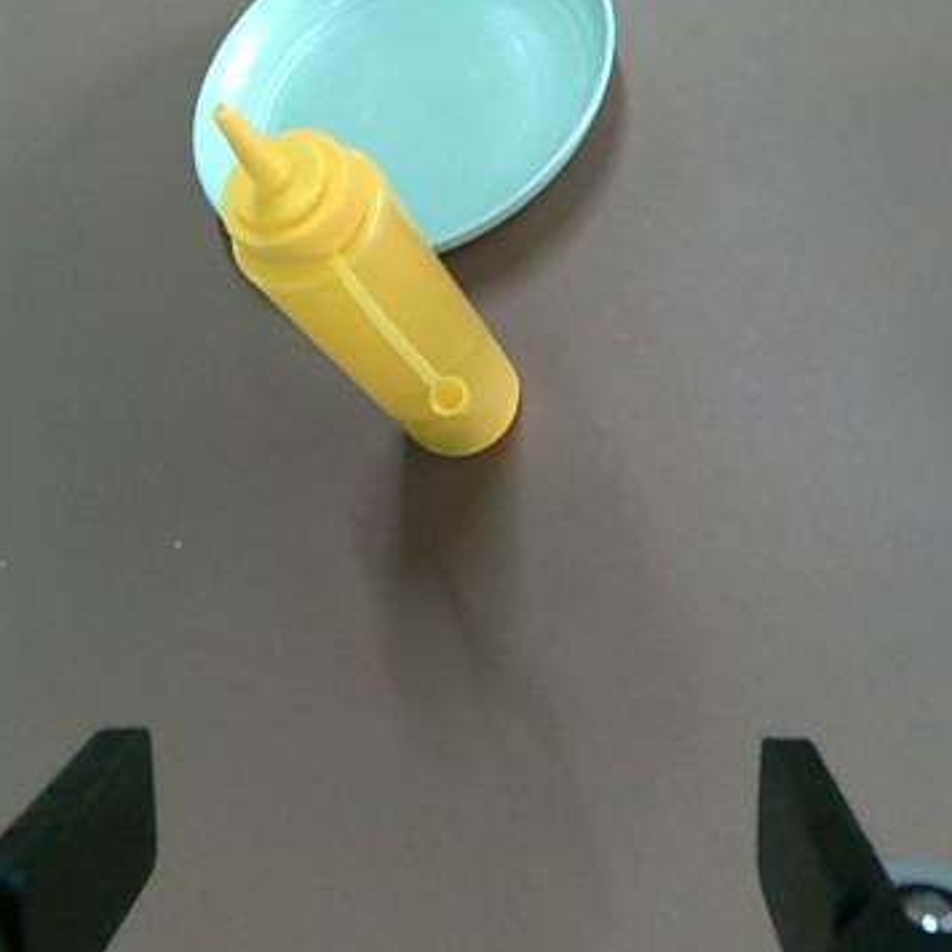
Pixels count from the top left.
Is the yellow squeeze bottle less than 9 cm in width? (yes/no) Yes
In image coordinates, must the yellow squeeze bottle move up or down to reach the mint-green plate at (439, 41)? Up
which way should the yellow squeeze bottle move sideways to be horizontally centered in the image? one word please. Right
Which way, closer to the camera or farther from it, must the yellow squeeze bottle be carried to arrive at the mint-green plate at (439, 41)? Farther
